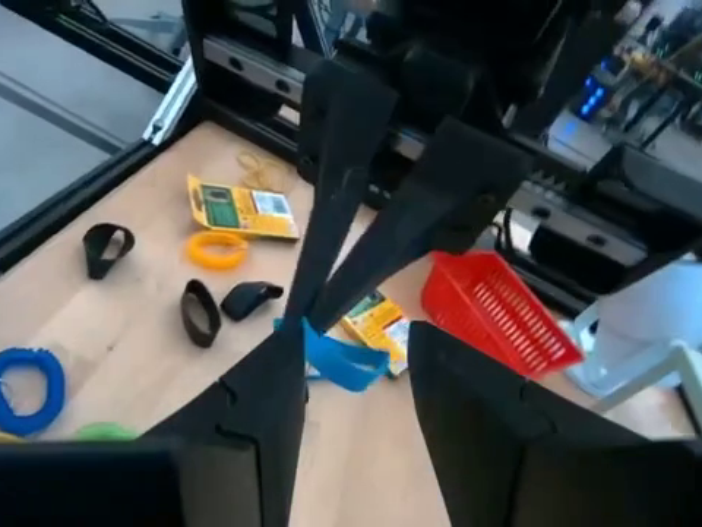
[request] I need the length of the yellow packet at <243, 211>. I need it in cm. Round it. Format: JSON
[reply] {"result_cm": 11}
